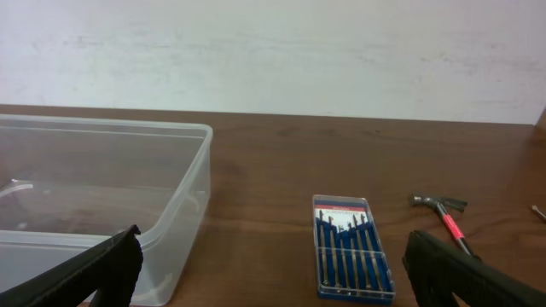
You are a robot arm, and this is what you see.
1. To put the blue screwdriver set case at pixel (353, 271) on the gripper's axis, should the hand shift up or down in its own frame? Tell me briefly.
You'd move down.
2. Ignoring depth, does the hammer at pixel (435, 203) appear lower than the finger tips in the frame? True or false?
False.
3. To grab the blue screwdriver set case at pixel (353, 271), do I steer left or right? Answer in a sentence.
Relative to the end effector, the blue screwdriver set case at pixel (353, 271) falls on the right.
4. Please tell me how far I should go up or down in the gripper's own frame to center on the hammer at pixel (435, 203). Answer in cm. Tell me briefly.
It's 13.9 centimeters down in the gripper's frame.
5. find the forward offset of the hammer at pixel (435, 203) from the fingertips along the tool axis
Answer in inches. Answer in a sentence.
Counting only the direction the gripper points, the hammer at pixel (435, 203) is ahead of the jaw tips by 9.0 inches.
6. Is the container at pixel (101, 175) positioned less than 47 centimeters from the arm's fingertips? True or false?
True
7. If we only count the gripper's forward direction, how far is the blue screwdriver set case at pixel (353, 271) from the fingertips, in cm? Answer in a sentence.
The gripper's remaining advance to be level with the blue screwdriver set case at pixel (353, 271) is 12.4 centimeters.
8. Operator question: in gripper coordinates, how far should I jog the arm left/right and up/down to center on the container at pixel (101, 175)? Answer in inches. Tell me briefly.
Shift 9.1 inches left and 4.4 inches down.
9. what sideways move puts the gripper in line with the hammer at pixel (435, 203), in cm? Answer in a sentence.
Laterally, the hammer at pixel (435, 203) lies away from the gripper tips by 21.4 centimeters right.
